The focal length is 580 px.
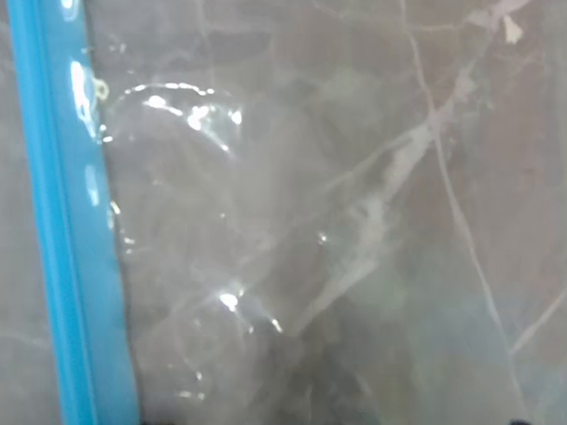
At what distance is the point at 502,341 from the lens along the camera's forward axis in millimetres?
131

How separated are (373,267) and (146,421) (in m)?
0.049

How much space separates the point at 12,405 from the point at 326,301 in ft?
0.181

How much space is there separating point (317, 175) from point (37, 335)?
0.055 metres

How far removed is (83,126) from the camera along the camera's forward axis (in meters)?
0.105

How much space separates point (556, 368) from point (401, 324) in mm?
42

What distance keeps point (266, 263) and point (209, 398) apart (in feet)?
0.079

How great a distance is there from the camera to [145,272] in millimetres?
108

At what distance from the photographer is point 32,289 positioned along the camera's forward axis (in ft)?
0.334

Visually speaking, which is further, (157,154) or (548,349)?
(548,349)

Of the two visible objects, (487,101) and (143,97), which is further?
(487,101)

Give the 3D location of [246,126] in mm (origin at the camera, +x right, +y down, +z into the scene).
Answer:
(-7, -17, 114)

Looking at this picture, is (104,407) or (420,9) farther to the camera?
(420,9)

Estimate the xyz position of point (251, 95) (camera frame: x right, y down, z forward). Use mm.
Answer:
(-6, -22, 114)

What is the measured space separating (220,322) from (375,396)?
0.035 meters

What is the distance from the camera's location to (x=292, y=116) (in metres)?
0.117

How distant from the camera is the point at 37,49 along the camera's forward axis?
0.336ft

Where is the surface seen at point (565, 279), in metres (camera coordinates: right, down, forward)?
(0.068, 0.014, 0.137)

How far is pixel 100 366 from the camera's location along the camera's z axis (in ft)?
0.344

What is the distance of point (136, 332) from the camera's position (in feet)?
0.351

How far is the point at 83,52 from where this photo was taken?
105mm
